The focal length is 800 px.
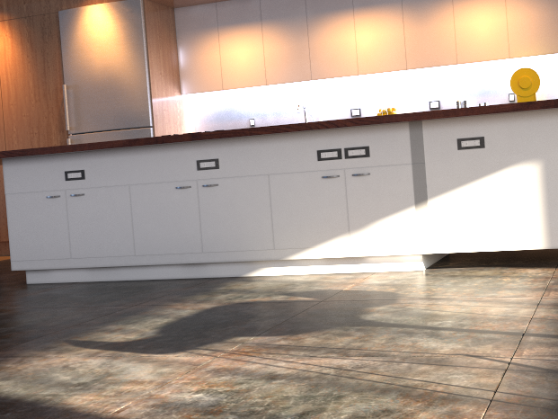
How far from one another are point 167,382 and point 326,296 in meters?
1.59

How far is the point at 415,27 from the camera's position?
7.34 meters

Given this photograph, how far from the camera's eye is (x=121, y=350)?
336cm

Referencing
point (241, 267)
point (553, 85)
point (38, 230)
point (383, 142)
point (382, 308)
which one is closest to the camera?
point (382, 308)

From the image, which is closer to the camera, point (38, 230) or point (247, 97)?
point (38, 230)

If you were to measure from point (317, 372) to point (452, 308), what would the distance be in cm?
108

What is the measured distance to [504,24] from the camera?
7.01m

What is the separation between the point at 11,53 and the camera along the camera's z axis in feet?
28.0

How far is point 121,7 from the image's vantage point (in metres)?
7.89

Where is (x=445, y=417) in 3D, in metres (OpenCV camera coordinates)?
(0.44, 0.55, 2.07)

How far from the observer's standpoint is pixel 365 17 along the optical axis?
7.54 m

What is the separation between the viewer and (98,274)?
19.0 ft

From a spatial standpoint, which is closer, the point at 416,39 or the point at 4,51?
the point at 416,39

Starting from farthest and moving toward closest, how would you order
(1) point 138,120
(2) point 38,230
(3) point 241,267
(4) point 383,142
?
(1) point 138,120 > (2) point 38,230 > (3) point 241,267 > (4) point 383,142

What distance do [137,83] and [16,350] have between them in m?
4.69

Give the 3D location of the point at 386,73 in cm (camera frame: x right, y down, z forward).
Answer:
(103, -131, 757)

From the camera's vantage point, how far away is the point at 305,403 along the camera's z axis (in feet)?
7.68

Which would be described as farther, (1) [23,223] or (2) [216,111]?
(2) [216,111]

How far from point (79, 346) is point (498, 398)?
197cm

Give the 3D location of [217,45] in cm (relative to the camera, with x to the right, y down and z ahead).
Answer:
(-63, -167, 819)

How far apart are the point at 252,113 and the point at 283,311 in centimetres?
471

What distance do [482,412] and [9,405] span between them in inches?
59.3

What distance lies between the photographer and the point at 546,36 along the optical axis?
270 inches
